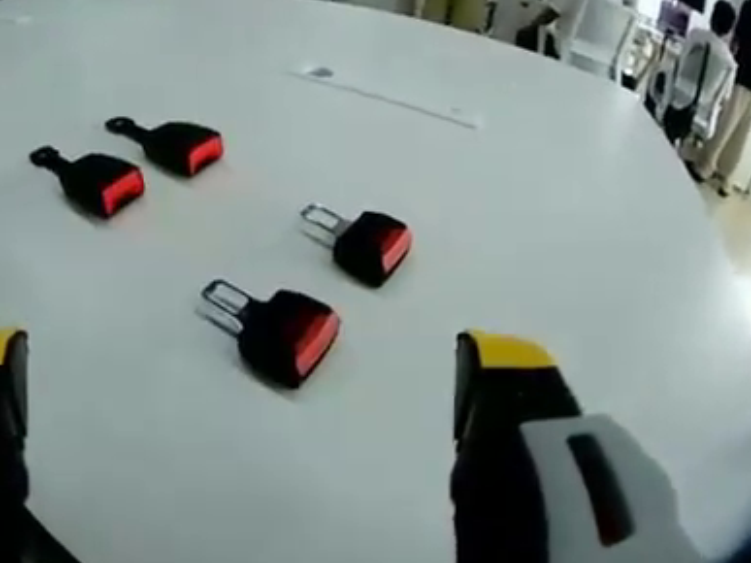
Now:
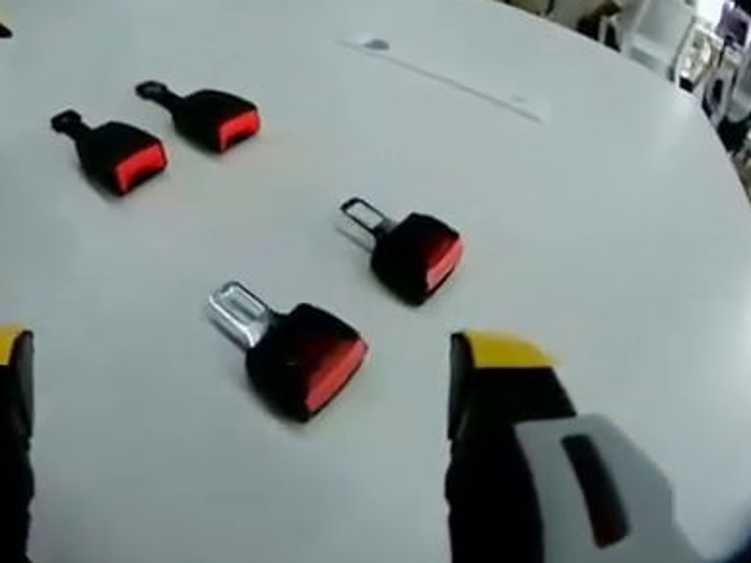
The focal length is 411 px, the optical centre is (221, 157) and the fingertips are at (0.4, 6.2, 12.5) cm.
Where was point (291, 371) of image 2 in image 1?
[278, 343]
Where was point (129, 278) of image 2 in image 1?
[122, 287]
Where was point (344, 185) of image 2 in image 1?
[301, 195]
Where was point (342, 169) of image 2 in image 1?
[298, 183]
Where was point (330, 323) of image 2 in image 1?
[308, 303]
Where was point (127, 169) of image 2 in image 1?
[111, 194]
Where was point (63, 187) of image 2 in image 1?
[49, 214]
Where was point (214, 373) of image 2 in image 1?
[206, 357]
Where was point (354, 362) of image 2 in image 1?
[331, 333]
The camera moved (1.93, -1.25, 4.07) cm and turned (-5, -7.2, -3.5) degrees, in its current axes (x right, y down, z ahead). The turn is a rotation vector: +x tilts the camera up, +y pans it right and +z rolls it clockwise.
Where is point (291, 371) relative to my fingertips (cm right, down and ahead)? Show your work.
In image 1: (278, 343)
Lens distortion: too large to triangulate
Estimated depth ~ 17.2 cm
Right of the camera ~ 3.3 cm
Down from the camera ~ 10.0 cm
From the fingertips = (right, down, depth) - fingertips = (3.3, 10.0, 17.2) - (0.4, 6.2, 12.5) = (2.9, 3.8, 4.7) cm
If I closed now, would that point be between the fingertips? no
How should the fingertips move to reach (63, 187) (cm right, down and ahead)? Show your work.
In image 1: (49, 214)
Lens distortion: too large to triangulate
Estimated depth ~ 31.9 cm
Right of the camera ~ -13.0 cm
Down from the camera ~ 2.5 cm
From the fingertips = (right, down, depth) - fingertips = (-13.0, 2.5, 31.9) - (0.4, 6.2, 12.5) = (-13.4, -3.7, 19.4) cm
If I closed now, would that point be between the fingertips? no
